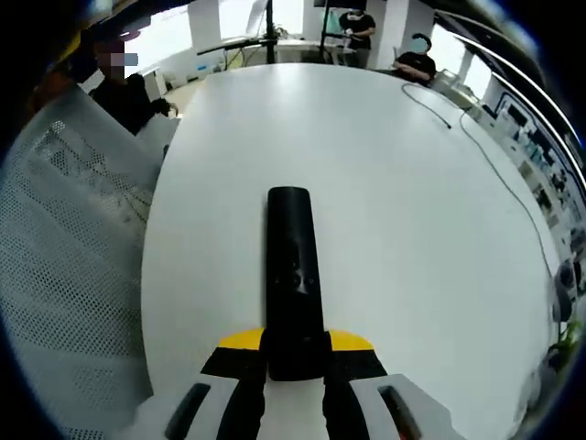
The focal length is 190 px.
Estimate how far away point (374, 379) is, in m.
0.055
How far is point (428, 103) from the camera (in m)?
0.412
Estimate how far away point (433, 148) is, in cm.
25.4
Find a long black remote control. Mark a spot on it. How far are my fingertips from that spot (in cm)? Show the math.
Where the fingertips would meet: pixel (309, 314), depth: about 12.8 cm
Long black remote control: pixel (296, 343), depth: about 10.2 cm
Ahead = object depth - fingertip depth = 10.2 - 12.8 = -2.6 cm
Right of the fingertips: about -1.0 cm
Down from the fingertips: about 0.8 cm
Straight-line distance = sqrt(ahead^2 + right^2 + down^2) = sqrt((-2.6)^2 + (-1.0)^2 + 0.8^2) = 2.9 cm
